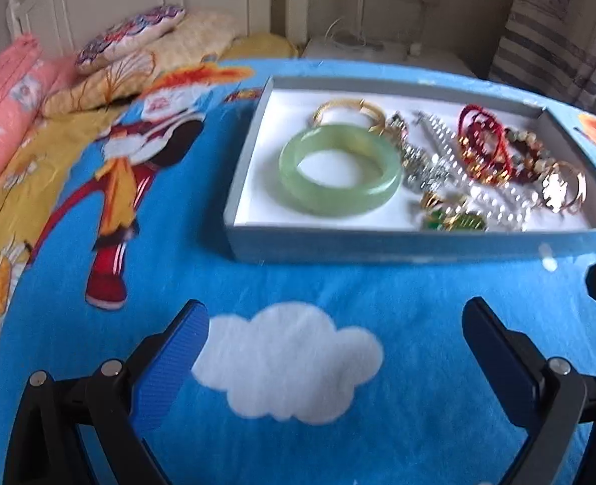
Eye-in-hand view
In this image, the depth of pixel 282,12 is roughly 817 millimetres.
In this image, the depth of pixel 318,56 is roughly 736 millimetres.
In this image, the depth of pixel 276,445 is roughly 112 millimetres.
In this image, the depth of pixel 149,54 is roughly 613 millimetres.
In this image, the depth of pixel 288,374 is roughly 132 millimetres.
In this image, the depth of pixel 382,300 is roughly 151 millimetres.
